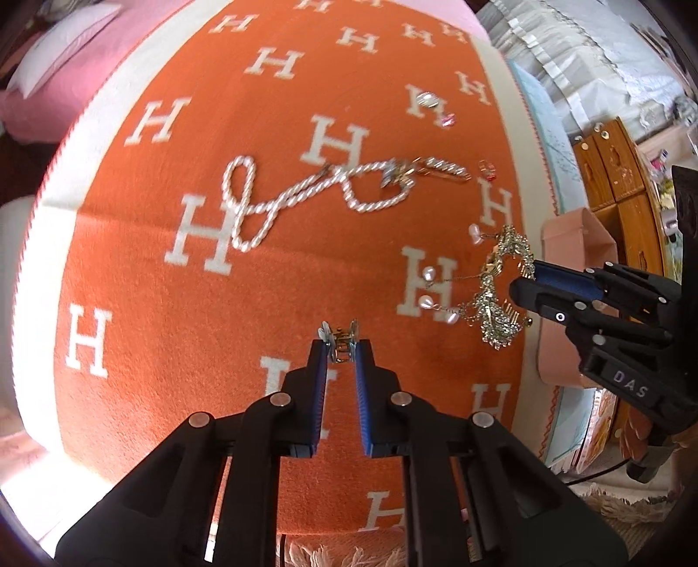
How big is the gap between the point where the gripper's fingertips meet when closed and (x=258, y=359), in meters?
0.052

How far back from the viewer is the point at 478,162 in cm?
21.2

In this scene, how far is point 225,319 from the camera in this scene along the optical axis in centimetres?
14.3

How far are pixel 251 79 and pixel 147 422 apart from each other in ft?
0.892

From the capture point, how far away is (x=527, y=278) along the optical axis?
0.126 meters

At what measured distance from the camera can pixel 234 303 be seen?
0.480 feet

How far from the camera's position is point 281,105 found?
0.176 metres

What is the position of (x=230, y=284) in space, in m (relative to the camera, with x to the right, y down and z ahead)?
(-0.065, 0.006, 0.148)

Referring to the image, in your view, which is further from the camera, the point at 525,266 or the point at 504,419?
the point at 504,419

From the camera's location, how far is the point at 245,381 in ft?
0.458

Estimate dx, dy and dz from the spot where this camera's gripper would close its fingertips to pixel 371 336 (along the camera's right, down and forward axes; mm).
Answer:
(18, 3, 30)

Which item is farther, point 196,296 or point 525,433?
point 525,433

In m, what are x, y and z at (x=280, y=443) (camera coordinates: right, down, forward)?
(-0.017, 0.047, 0.063)

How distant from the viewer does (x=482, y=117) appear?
0.231 meters

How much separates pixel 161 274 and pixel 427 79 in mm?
305

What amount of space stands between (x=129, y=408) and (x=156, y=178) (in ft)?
0.514

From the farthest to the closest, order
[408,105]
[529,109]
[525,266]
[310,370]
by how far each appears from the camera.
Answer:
1. [529,109]
2. [408,105]
3. [525,266]
4. [310,370]

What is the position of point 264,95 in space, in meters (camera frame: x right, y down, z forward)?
(-0.063, -0.145, 0.175)

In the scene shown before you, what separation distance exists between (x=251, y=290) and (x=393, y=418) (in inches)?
4.29

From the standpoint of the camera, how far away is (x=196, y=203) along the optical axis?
15.0 cm

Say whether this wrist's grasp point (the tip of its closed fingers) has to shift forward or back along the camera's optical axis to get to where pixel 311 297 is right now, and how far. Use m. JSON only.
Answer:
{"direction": "forward", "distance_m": 0.027}

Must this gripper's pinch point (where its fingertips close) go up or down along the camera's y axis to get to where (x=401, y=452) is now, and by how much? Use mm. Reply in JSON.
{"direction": "down", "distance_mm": 17}

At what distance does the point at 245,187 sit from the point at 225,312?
0.261 ft

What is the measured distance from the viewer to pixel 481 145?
0.219m

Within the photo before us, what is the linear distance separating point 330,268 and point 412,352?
0.076m

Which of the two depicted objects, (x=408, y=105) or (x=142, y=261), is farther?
(x=408, y=105)

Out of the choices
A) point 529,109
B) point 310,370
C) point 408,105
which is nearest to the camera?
point 310,370
